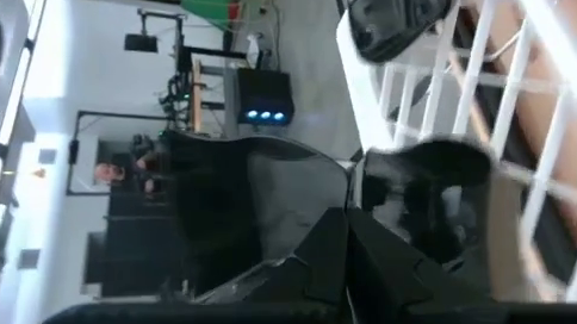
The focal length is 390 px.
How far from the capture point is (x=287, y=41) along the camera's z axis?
11.876 ft

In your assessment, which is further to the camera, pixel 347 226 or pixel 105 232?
pixel 105 232

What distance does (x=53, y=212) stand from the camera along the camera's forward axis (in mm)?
3869

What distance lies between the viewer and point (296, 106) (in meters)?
3.354

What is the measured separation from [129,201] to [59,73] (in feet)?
5.009

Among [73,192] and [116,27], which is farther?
[116,27]

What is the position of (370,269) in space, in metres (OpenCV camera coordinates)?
(0.016, 0.022, 0.077)

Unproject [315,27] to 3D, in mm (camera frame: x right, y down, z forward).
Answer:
(209, -1031, 2958)

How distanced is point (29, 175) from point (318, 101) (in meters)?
2.980

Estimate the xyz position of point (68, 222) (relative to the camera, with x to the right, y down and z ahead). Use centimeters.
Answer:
(-214.1, 58.7, 387.7)

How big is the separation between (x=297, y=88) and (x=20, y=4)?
10.328 feet

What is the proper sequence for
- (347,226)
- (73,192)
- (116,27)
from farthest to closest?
(116,27) > (73,192) > (347,226)

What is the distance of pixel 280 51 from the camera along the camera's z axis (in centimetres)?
382.9

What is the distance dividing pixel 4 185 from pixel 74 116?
90.0 centimetres

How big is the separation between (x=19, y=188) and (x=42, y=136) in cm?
54.5

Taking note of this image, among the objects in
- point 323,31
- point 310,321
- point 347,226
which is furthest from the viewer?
point 323,31

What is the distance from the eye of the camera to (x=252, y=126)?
11.963 feet

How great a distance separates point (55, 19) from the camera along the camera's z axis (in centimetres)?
422.1

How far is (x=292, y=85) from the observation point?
11.401 ft

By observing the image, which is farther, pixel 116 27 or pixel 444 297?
pixel 116 27

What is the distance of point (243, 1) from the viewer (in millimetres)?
4954

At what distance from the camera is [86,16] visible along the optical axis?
431.0 centimetres

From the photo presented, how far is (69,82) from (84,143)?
668 millimetres
